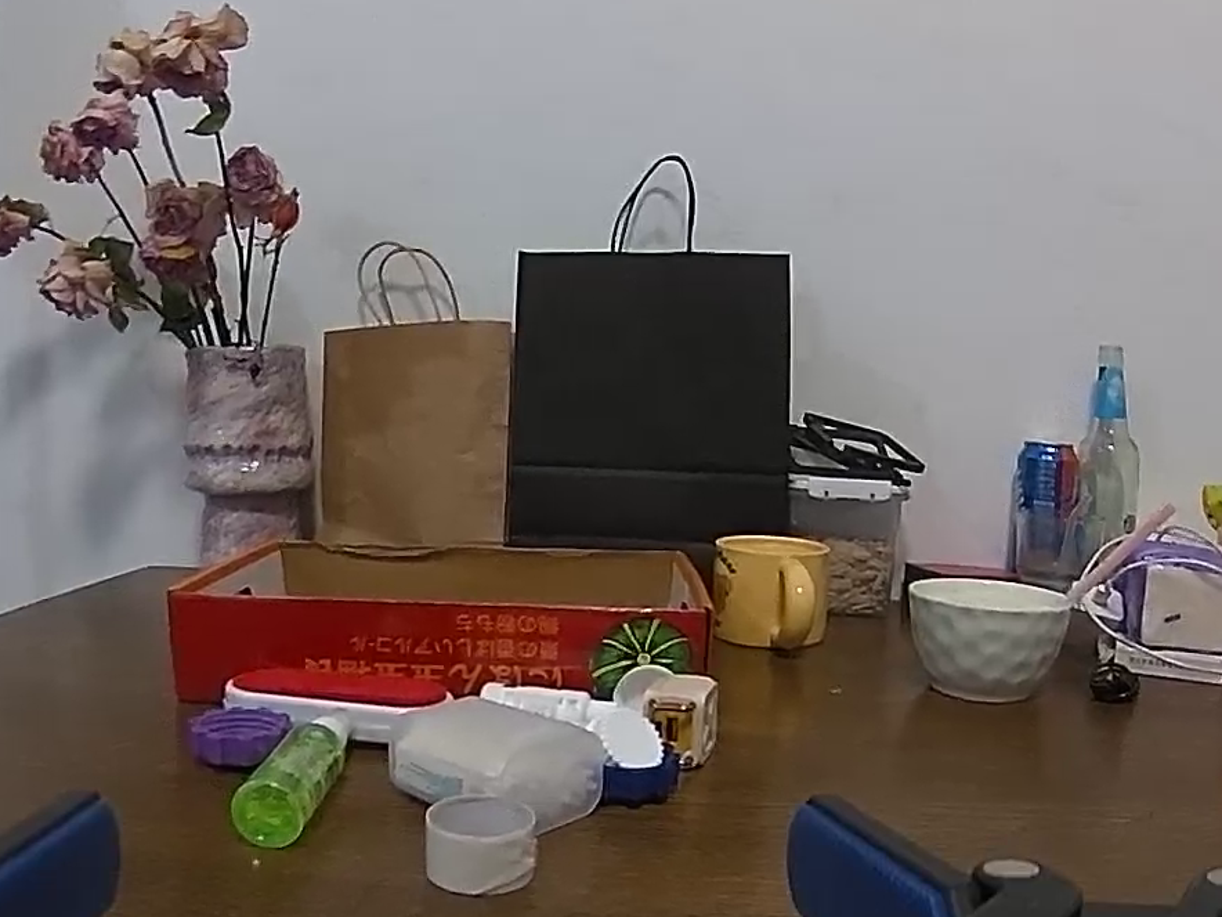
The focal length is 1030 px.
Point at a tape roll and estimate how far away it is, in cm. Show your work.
Position in the image: (481, 844)
Endpoints: (426, 845), (535, 845)
Span in the image = 535 - 426 = 109 px
Real span ≈ 4.2 cm
Distance from the camera = focal length * real span / span in the image = 1030 * 4.2 / 109 = 39.7 cm
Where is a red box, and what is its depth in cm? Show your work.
Position in the image: (466, 620)
Endpoints: (169, 624), (709, 607)
Span in the image = sqrt((709 - 169)^2 + (624 - 607)^2) = 540 px
Real span ≈ 32.1 cm
Distance from the camera = focal length * real span / span in the image = 1030 * 32.1 / 540 = 61.2 cm
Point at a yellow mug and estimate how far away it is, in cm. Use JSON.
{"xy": [766, 576], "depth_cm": 76.7}
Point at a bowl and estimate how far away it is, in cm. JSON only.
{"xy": [989, 638], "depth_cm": 59.7}
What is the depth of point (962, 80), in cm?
87.4
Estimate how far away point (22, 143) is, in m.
1.137
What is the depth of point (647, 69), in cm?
95.4
